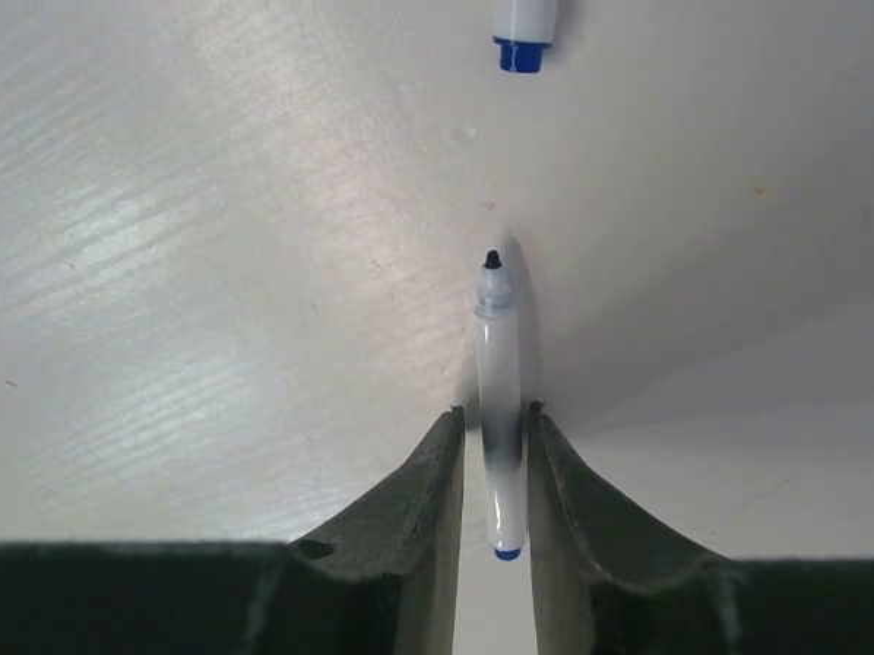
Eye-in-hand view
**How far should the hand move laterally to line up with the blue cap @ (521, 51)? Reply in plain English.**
The side offset from the fingertips to the blue cap @ (521, 51) works out to 5 millimeters to the right.

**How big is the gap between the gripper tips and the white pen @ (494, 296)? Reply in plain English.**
From the end effector fingertips to the white pen @ (494, 296) it is 33 millimeters.

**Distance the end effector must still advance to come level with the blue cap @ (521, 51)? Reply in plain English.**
The approach-axis offset between the TCP and the blue cap @ (521, 51) is 25 millimeters.

